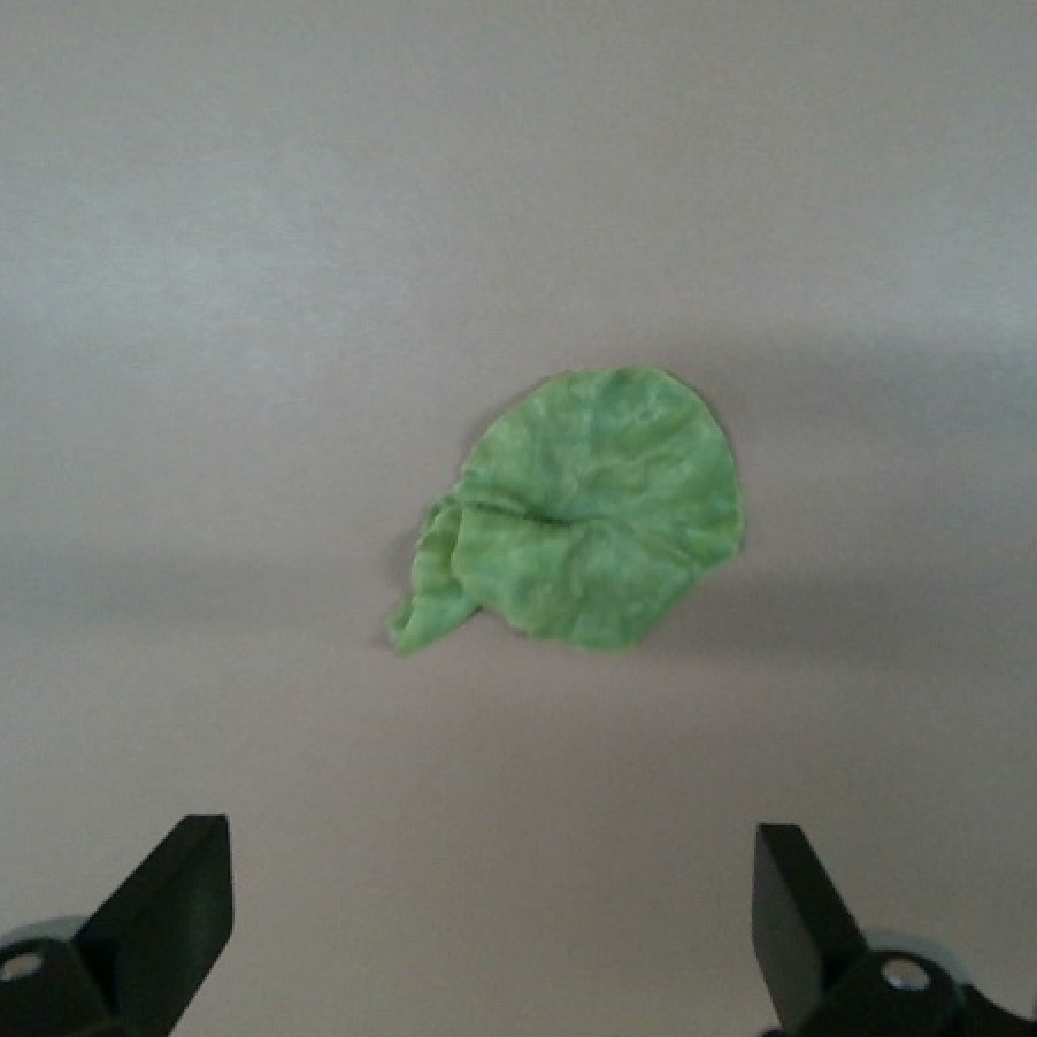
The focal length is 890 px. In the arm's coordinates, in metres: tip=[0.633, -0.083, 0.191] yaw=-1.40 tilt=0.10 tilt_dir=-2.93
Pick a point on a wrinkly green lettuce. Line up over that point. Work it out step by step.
Wrinkly green lettuce: pixel (592, 509)
Where the gripper would land: (521, 605)
Error right in the picture ≈ 0.028 m
Error up in the picture ≈ 0.035 m
Picture right, in the arm's axes = (cos(yaw), sin(yaw)) = (cos(-1.40), sin(-1.40)) = (0.170, -0.985)
Picture up, in the arm's axes = (-sin(yaw), cos(yaw)) = (0.985, 0.170)
Move = error right × picture right + error up × picture up = 0.028 × (0.170, -0.985) + 0.035 × (0.985, 0.170) = (0.039, -0.022) m
Target = tip + move = (0.633, -0.083) + (0.039, -0.022) = (0.672, -0.105) m
Length of the move = √(0.039² + (-0.022)²) = 0.045 m
Lined up already (within 0.02 m)? 0.045 ≥ 0.02, so no
